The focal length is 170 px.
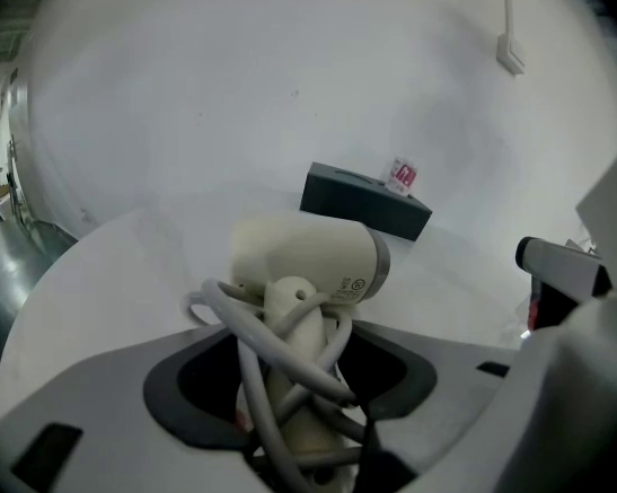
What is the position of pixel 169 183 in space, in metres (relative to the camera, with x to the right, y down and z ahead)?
(-0.424, -0.193, 0.409)

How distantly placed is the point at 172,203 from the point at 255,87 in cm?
30.8

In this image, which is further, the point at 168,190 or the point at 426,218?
the point at 168,190

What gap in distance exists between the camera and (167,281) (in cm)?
12.8

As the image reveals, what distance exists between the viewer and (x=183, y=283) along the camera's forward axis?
5.20 inches

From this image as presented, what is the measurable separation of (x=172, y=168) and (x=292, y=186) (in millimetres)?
369

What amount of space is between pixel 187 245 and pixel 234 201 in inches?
5.31

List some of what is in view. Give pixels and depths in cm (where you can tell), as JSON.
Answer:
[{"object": "grey power cord", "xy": [257, 340]}, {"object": "cream plastic hair dryer", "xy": [308, 258], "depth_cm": 9.3}]

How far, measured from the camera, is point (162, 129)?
31.8 cm

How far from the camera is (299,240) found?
0.090 m

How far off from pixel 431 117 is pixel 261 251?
0.474 meters

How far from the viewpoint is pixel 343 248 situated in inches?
3.90

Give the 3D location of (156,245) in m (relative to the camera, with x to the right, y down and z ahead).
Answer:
(-0.174, 0.000, 0.153)

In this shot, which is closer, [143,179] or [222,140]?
[222,140]

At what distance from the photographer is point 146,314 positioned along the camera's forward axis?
9.9cm

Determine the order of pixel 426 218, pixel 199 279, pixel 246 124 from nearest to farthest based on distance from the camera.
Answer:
pixel 199 279
pixel 426 218
pixel 246 124

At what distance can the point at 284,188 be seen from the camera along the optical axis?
40.8cm

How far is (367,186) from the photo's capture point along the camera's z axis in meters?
0.276
